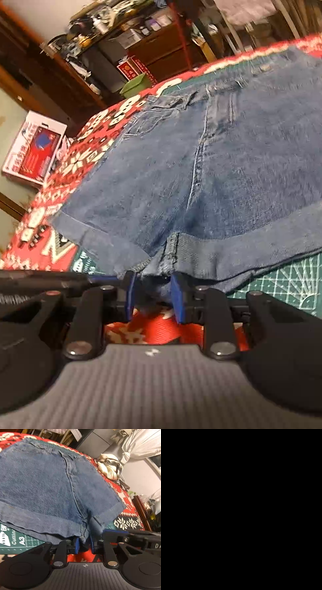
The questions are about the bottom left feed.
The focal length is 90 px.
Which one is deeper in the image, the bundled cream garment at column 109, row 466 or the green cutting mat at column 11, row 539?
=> The bundled cream garment is deeper.
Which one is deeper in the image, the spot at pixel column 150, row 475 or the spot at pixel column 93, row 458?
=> The spot at pixel column 150, row 475 is deeper.
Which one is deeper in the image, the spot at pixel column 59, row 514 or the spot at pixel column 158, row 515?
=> The spot at pixel column 158, row 515 is deeper.
